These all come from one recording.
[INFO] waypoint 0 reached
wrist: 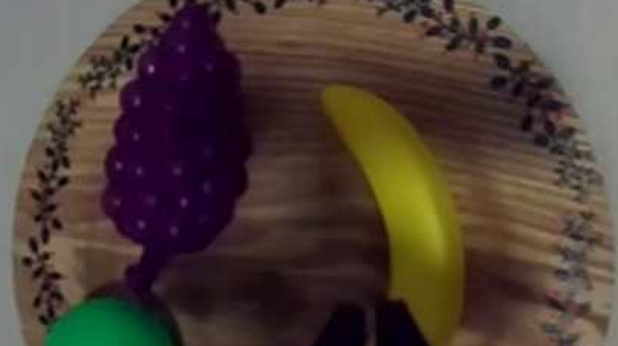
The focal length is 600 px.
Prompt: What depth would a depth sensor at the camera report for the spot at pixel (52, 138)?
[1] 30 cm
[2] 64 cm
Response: [1] 30 cm

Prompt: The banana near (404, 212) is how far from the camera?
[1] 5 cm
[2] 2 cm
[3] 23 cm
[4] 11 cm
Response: [3] 23 cm

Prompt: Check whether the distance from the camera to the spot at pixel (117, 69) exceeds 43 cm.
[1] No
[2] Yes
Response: [1] No

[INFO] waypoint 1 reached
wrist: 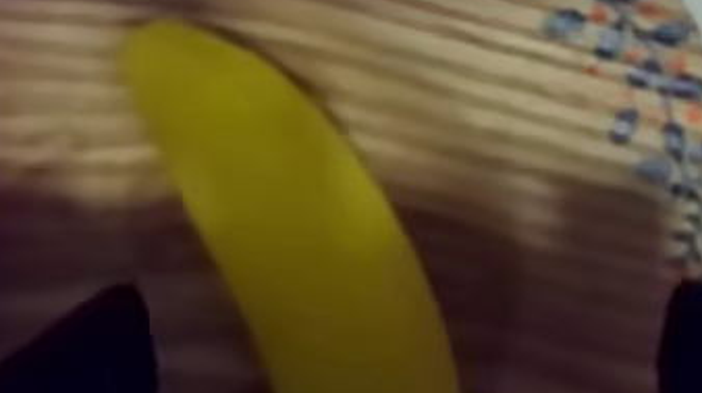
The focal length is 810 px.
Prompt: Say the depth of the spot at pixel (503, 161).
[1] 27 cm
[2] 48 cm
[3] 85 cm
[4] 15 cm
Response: [4] 15 cm

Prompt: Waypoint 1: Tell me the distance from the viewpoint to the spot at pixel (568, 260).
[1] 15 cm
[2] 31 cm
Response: [1] 15 cm

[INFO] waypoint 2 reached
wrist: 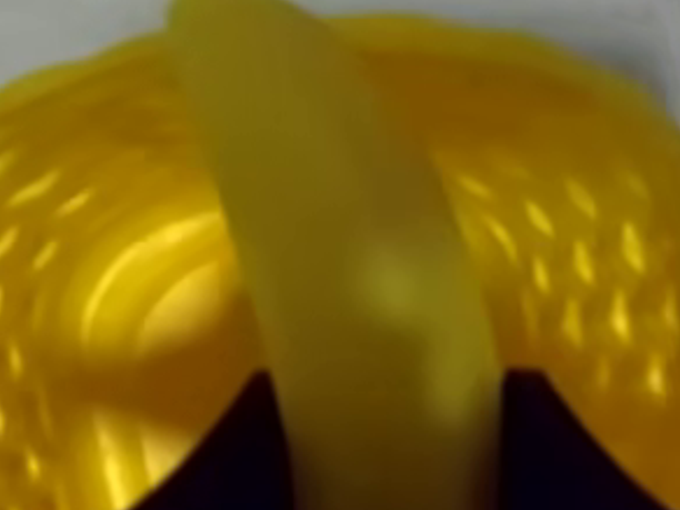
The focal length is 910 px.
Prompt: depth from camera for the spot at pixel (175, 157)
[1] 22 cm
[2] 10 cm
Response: [1] 22 cm

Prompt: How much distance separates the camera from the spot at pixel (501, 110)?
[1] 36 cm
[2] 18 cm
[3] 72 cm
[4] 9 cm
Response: [2] 18 cm

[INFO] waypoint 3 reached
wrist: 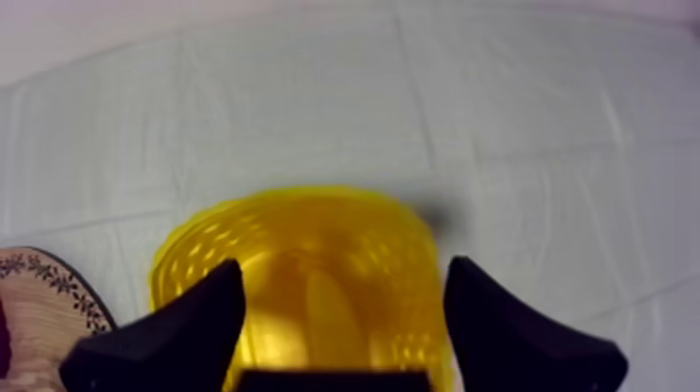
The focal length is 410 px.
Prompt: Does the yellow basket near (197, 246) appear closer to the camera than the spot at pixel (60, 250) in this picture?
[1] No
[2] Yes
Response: [2] Yes

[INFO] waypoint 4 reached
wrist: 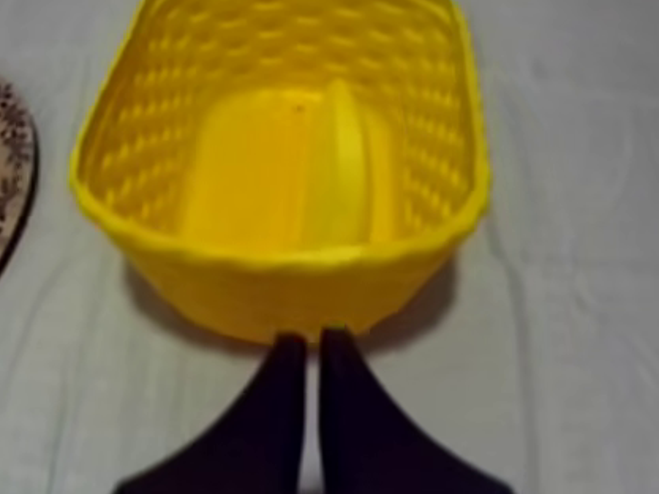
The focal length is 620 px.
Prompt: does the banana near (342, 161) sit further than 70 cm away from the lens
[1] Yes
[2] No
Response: [2] No

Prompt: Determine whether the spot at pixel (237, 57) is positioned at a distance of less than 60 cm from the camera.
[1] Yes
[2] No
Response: [1] Yes

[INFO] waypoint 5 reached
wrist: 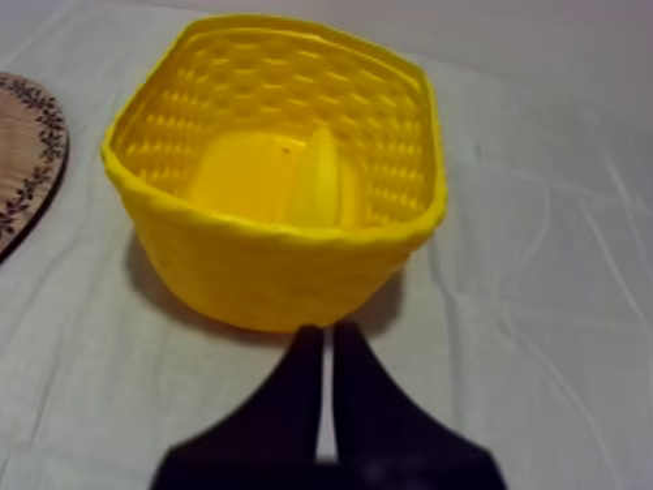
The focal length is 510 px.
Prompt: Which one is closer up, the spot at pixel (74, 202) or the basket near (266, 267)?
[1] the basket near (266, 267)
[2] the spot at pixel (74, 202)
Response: [1] the basket near (266, 267)

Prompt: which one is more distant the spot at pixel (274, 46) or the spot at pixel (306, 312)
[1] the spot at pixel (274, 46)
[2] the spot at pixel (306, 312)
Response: [1] the spot at pixel (274, 46)

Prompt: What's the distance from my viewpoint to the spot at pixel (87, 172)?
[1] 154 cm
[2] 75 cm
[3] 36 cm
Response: [3] 36 cm

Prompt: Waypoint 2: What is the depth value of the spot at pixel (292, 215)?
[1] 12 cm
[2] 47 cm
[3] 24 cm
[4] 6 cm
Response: [1] 12 cm

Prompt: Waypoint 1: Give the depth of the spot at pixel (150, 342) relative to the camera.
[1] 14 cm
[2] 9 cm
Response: [1] 14 cm

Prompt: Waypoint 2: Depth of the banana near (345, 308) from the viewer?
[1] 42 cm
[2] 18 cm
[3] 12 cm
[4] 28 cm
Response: [3] 12 cm

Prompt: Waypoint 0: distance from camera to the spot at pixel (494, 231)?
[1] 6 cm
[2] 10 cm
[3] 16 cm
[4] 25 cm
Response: [4] 25 cm

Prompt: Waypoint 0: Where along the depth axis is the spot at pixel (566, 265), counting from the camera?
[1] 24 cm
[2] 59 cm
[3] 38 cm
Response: [1] 24 cm

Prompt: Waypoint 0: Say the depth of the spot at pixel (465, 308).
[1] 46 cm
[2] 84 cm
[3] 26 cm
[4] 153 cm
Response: [3] 26 cm

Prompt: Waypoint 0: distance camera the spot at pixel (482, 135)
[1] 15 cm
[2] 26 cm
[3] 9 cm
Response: [2] 26 cm

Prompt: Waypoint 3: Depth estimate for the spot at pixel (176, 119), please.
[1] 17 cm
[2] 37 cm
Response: [2] 37 cm

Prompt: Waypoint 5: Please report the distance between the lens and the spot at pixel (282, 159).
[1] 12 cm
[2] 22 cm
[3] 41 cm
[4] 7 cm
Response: [3] 41 cm

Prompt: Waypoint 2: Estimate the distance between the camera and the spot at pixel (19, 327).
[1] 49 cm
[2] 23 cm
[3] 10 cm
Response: [2] 23 cm

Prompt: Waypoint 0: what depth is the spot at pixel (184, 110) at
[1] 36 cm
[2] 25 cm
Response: [2] 25 cm

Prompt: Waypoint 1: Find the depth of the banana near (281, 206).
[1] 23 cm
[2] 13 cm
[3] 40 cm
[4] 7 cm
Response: [2] 13 cm

